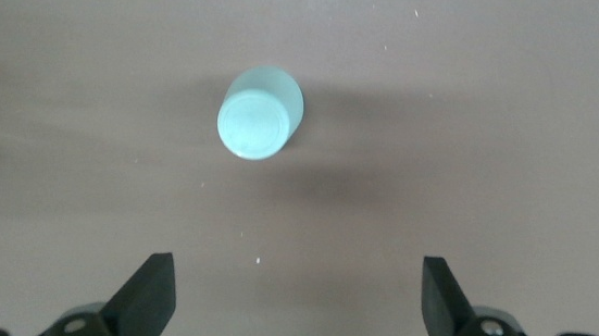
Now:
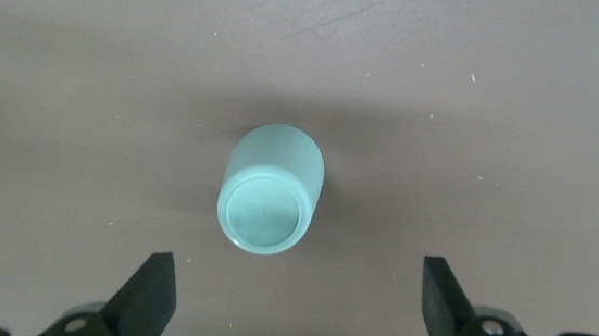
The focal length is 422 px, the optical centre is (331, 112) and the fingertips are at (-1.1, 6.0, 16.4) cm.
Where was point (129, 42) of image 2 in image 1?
[134, 12]
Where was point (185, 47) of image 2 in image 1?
[180, 11]
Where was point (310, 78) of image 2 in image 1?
[284, 27]
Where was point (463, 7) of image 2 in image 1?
out of view
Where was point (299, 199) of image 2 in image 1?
[282, 118]
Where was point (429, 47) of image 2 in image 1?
out of view
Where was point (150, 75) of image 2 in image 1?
[154, 37]
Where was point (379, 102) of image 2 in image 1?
[342, 41]
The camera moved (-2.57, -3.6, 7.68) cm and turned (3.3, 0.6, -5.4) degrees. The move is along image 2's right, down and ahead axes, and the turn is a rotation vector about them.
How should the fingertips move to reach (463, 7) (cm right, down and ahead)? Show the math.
Match in image 1: out of view, so can't triangulate
Depth by eye ≈ 31.2 cm
Right of the camera = (x − centre x) × depth ÷ focal length = (463 − 331) × 31.2 ÷ 422 = 9.8 cm
Down from the camera = (y − centre y) × depth ÷ focal length = (7 − 112) × 31.2 ÷ 422 = -7.8 cm
Offset = (right, down, depth) − fingertips = (9.8, -7.8, 31.2) − (-1.1, 6.0, 16.4) = (10.9, -13.8, 14.8) cm
Between the fingers? no
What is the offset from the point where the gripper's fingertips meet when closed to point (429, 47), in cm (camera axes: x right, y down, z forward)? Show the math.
Match in image 1: out of view, so can't triangulate
Depth by eye ≈ 31.7 cm
Right of the camera = (x − centre x) × depth ÷ focal length = (429 − 331) × 31.7 ÷ 422 = 7.4 cm
Down from the camera = (y − centre y) × depth ÷ focal length = (47 − 112) × 31.7 ÷ 422 = -4.9 cm
Offset = (right, down, depth) − fingertips = (7.4, -4.9, 31.7) − (-1.1, 6.0, 16.4) = (8.5, -10.9, 15.3) cm
Between the fingers? no
